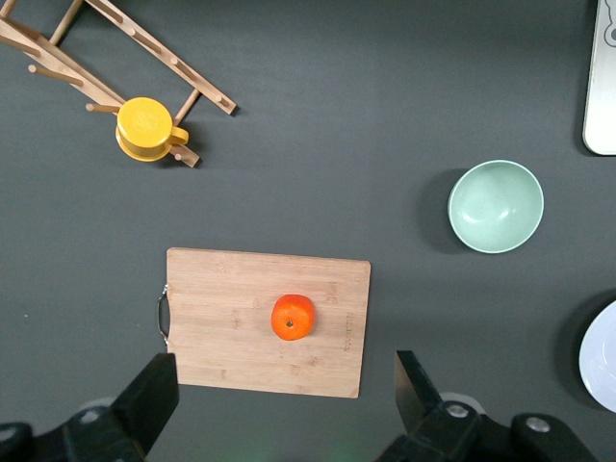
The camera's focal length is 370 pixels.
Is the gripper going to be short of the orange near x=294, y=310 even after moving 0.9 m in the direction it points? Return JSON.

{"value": false}

